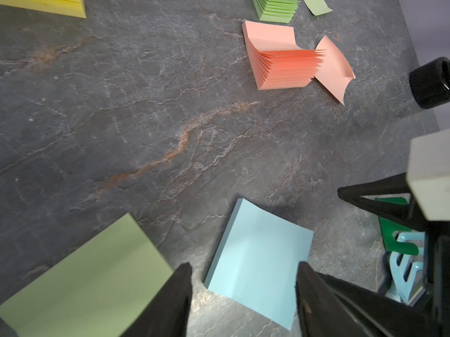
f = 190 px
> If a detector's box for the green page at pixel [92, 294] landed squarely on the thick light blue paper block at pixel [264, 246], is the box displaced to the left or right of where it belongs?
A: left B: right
B
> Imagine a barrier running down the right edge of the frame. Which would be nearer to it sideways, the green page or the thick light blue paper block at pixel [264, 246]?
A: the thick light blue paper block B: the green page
A
